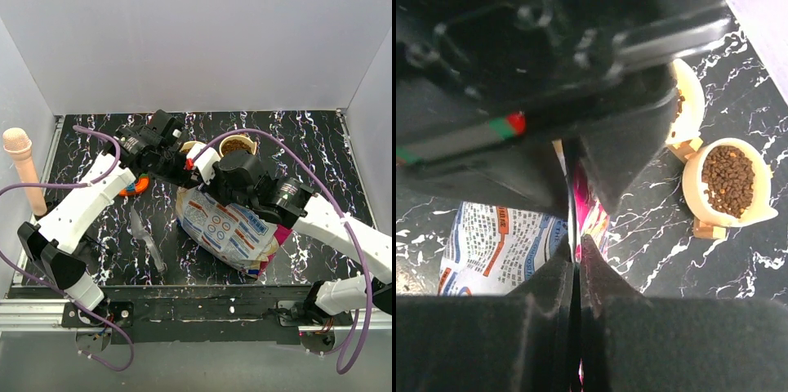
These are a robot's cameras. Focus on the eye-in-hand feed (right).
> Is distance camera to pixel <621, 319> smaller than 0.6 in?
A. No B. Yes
A. No
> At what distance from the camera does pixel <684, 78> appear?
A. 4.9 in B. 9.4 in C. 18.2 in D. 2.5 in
C. 18.2 in
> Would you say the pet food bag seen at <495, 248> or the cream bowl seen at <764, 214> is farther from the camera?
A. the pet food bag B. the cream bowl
B. the cream bowl
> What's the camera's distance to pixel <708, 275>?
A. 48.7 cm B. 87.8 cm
A. 48.7 cm
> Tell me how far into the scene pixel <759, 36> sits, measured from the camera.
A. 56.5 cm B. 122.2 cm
A. 56.5 cm
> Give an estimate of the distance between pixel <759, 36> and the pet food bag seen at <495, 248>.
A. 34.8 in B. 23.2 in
B. 23.2 in
